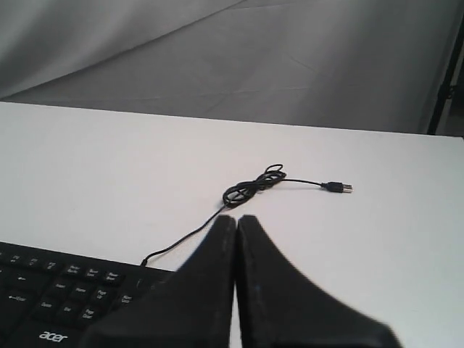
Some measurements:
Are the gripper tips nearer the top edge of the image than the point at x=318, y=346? Yes
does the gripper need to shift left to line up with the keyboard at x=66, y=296 Yes
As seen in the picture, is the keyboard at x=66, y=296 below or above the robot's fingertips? Below
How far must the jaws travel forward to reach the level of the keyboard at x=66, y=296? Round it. Around 0.12 m
